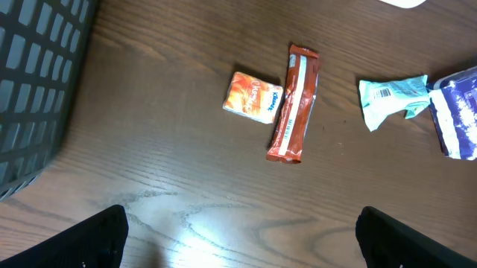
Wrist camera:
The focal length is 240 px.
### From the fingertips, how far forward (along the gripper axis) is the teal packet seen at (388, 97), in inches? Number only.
11.1

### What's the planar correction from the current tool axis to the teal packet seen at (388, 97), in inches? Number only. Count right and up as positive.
(+8.8, -1.5)

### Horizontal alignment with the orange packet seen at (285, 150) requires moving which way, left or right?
right

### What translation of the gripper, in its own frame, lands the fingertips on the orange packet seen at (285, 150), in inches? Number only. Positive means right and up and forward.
(+2.6, -4.0, +9.2)

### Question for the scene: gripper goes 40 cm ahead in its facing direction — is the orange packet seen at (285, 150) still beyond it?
no

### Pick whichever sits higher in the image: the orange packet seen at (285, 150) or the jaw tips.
the orange packet seen at (285, 150)

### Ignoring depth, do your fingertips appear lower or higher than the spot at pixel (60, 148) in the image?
lower

